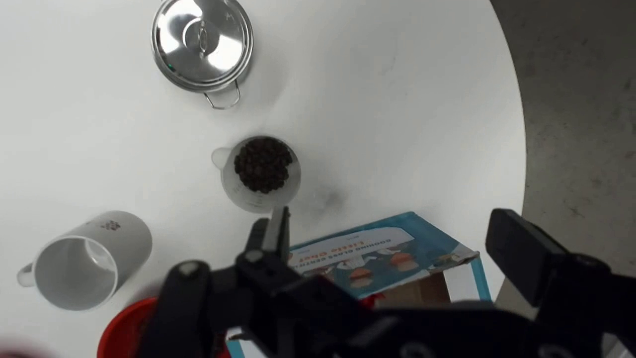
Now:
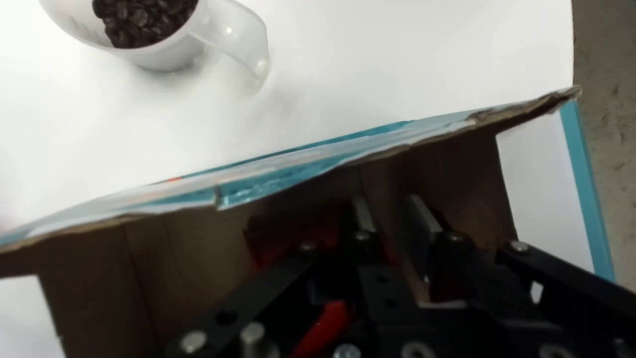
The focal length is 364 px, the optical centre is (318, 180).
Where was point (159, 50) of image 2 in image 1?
[279, 200]
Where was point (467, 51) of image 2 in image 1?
[456, 156]
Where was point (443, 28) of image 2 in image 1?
[439, 143]
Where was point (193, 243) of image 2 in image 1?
hidden
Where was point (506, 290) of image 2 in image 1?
on the gripper
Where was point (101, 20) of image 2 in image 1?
[239, 173]
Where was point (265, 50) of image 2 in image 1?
[326, 169]
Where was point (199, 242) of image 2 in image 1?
hidden
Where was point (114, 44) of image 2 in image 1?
[247, 185]
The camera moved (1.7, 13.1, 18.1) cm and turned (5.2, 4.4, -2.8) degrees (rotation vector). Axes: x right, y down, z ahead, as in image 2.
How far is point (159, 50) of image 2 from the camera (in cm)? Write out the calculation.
In image 1: (279, 200)
Lens distortion: small
Corrected for the turn = (279, 200) rotated by (-5.2, -4.4, 2.8) degrees = (248, 231)
Shift in y = 231 - 50 = 181 px
Pixels from centre = 231 - 180 = 51 px
Depth = (focal length · move down - pixels from centre · move ahead) / shift = (364 · 13.1 - 51 · 18.1) / 181 = (4768.4 - 923.1) / 181 = 3845.3 / 181 = 21.2 cm
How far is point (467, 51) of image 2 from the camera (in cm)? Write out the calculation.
In image 1: (456, 156)
Lens distortion: small
Corrected for the turn = (456, 156) rotated by (-5.2, -4.4, 2.8) degrees = (425, 195)
Shift in y = 195 - 51 = 144 px
Pixels from centre = 195 - 180 = 15 px
Depth = (focal length · move down - pixels from centre · move ahead) / shift = (364 · 13.1 - 15 · 18.1) / 144 = (4768.4 - 271.5) / 144 = 4496.9 / 144 = 31.2 cm
